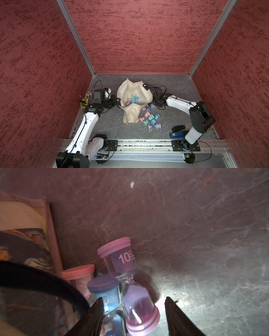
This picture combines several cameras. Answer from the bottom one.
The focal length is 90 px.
[request] Find the left/right offset of the purple hourglass at [120, 261] relative to the tips of the gripper. Give it in m.
[reply] 0.015m left, approximately.
[request] How far is the blue hourglass at [108, 291] from where the fingertips are (m)?
[reply] Around 0.038m, I'd say.
[request] From the camera's perspective on the wrist, up or down to point at the purple hourglass at [120, 261]?
[reply] In the picture, up.
